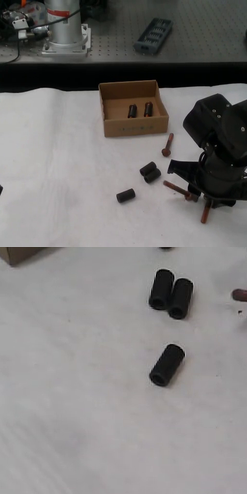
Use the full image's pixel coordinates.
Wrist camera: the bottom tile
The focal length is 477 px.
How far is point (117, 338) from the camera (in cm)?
42.8
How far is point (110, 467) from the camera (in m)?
0.375
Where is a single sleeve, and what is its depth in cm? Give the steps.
Position in the image: (166, 364)
Endpoints: (156, 383), (179, 347)
Apparent span = sqrt((179 - 156)**2 + (383 - 347)**2) = 43 px
Real span ~ 3.7 cm
Distance = focal length * real span / apparent span = 477 * 3.7 / 43 = 41.0 cm
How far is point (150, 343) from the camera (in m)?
0.430
